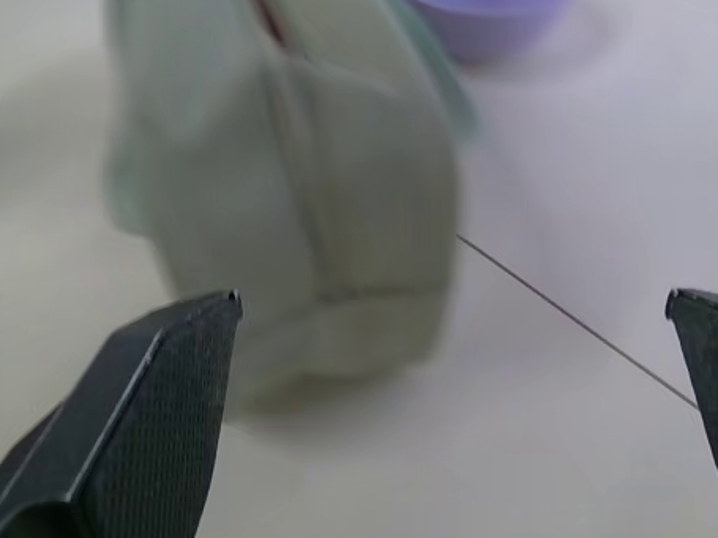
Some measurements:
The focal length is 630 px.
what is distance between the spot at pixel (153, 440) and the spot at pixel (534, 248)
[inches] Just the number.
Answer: 11.7
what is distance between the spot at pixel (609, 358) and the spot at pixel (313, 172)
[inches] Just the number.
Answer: 7.4
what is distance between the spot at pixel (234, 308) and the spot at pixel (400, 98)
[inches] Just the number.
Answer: 4.2
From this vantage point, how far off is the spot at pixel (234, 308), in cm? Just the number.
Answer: 10.1
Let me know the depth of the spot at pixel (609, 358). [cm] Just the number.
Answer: 29.6
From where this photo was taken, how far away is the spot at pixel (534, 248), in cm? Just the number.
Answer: 34.0
